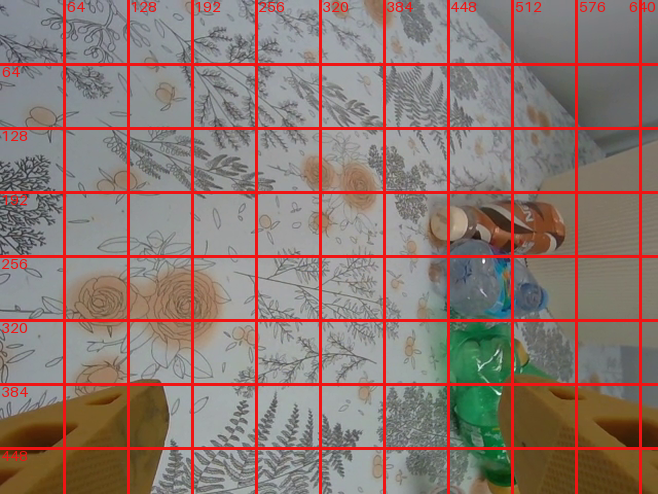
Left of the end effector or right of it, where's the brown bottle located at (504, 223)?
right
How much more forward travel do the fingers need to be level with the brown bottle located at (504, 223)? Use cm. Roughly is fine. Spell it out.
thirty centimetres
